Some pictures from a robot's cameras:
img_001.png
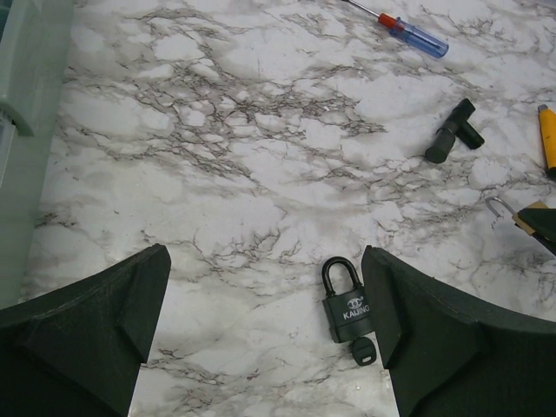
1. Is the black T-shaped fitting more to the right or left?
right
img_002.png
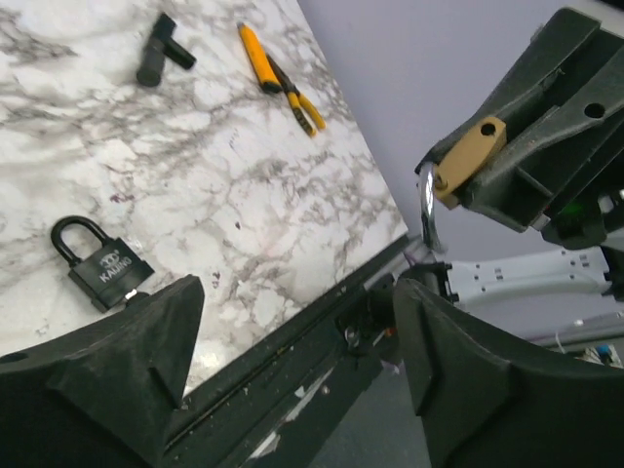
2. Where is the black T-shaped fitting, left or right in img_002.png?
left
